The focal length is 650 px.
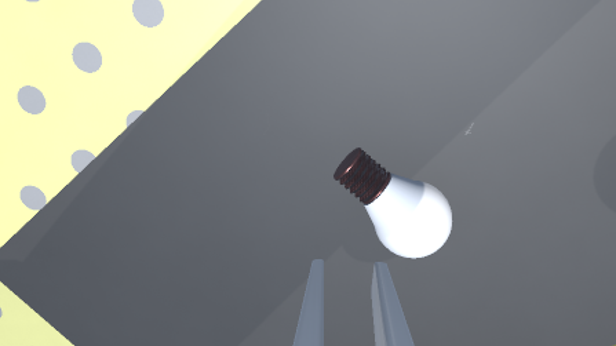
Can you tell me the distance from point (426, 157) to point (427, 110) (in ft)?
0.068

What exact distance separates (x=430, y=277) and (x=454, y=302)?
0.017 meters

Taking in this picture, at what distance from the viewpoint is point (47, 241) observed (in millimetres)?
321

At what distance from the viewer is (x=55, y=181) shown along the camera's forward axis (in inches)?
12.10

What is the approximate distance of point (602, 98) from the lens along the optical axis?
25.3 cm

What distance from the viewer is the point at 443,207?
0.258m

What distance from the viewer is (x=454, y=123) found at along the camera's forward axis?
26.5 centimetres

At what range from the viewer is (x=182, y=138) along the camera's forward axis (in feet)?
0.937

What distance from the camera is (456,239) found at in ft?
0.944

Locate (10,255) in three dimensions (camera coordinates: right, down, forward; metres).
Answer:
(-0.150, 0.042, 0.328)

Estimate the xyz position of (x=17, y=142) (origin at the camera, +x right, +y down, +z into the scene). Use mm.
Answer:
(-134, -14, 301)

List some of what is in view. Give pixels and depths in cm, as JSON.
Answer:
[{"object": "bulb", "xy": [397, 206], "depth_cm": 25.5}]

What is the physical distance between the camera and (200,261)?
31.3cm
